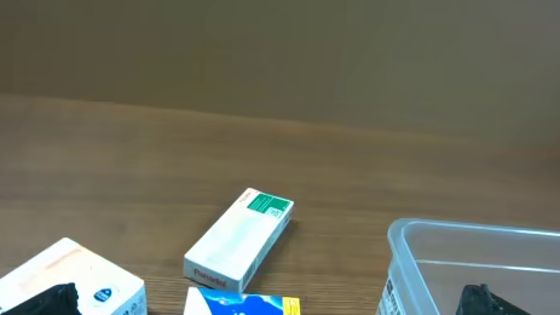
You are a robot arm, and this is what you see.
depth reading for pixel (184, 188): 42 cm.
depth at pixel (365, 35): 57 cm.
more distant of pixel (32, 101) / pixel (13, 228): Pixel (32, 101).
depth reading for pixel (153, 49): 55 cm.
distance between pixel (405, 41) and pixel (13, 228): 53 cm.
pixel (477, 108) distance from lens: 64 cm.
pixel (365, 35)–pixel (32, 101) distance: 49 cm.
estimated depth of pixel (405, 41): 58 cm.
